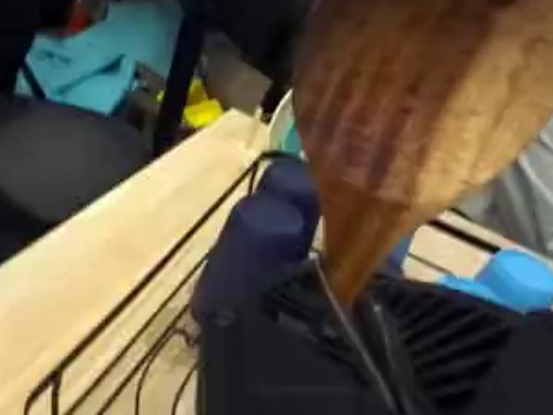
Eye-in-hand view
If you measured from the camera, would the point at (246,10) or the tan spoon located at (435,69) be closer?
the tan spoon located at (435,69)
Need to know the nearer one: the point at (476,251) or the point at (413,155).
the point at (413,155)
What is the distance between the camera and the point at (375,174), in mm?
about 191 millimetres
What's the camera depth reading for the point at (233,61), in mm?
about 2081 millimetres
please estimate depth for the point at (78,201)
In mm, please.
about 1308 millimetres
